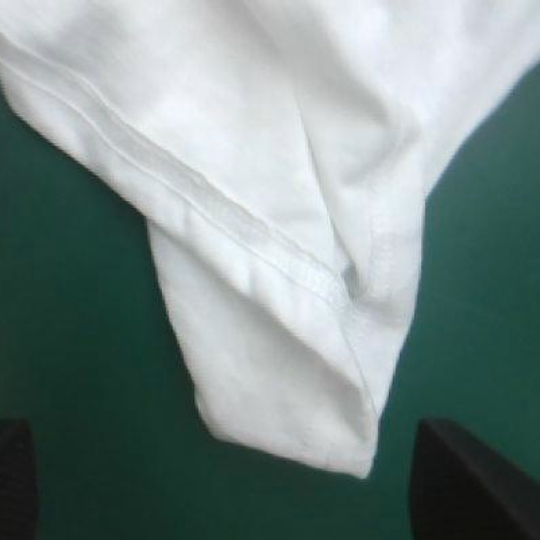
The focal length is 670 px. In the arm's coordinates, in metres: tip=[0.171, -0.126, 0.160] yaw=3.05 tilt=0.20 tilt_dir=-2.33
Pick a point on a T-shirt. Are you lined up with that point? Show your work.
T-shirt: pixel (269, 203)
Where the gripper would land: (195, 351)
Gap right in the image ≈ 0.021 m
Gap up in the image ≈ 0.041 m
Image right, in the arm's axes = (cos(yaw), sin(yaw)) = (cos(3.05), sin(3.05)) = (-0.996, 0.091)
Image up, in the arm's axes = (-sin(yaw), cos(yaw)) = (-0.091, -0.996)
Move = gap right × image right + gap up × image up = 0.021 × (-0.996, 0.091) + 0.041 × (-0.091, -0.996) = (-0.025, -0.039) m
Goal = tip + move = (0.171, -0.126) + (-0.025, -0.039) = (0.146, -0.165) m
Distance to move = √((-0.025)² + (-0.039)²) = 0.046 m
Lined up (within 0.02 m)? 0.046 ≥ 0.02, so no
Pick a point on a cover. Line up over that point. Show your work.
Cover: pixel (242, 304)
Where the gripper would land: (195, 351)
Gap right in the image ≈ 0.013 m
Gap up in the image ≈ 0.012 m
Image right, in the arm's axes = (cos(yaw), sin(yaw)) = (cos(3.05), sin(3.05)) = (-0.996, 0.091)
Image up, in the arm's axes = (-sin(yaw), cos(yaw)) = (-0.091, -0.996)
Move = gap right × image right + gap up × image up = 0.013 × (-0.996, 0.091) + 0.012 × (-0.091, -0.996) = (-0.014, -0.011) m
Goal = tip + move = (0.171, -0.126) + (-0.014, -0.011) = (0.157, -0.137) m
Distance to move = √((-0.014)² + (-0.011)²) = 0.018 m
Already lined up (within 0.02 m)? 0.018 < 0.02, so yes
